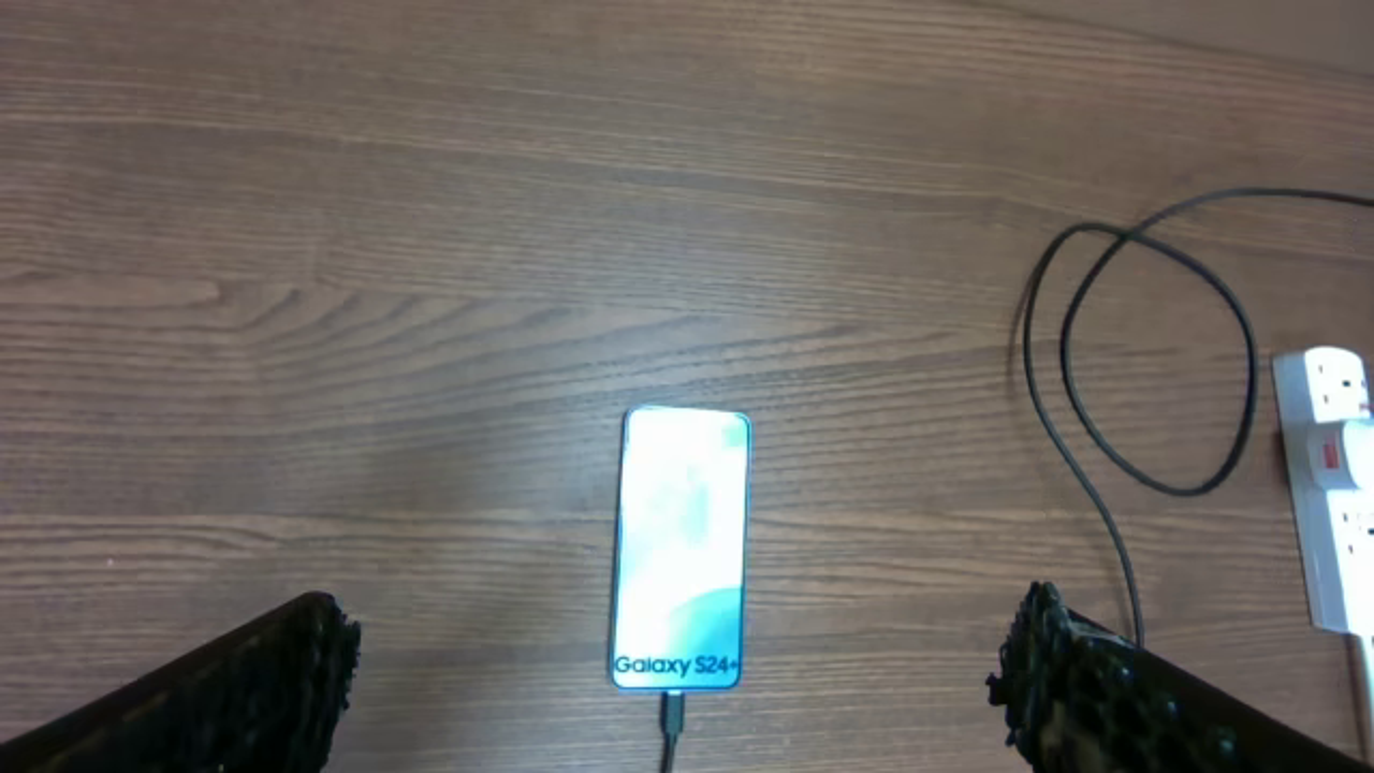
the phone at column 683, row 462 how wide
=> 0.074 m
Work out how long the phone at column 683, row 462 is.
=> 0.158 m
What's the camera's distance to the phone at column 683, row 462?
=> 0.410 m
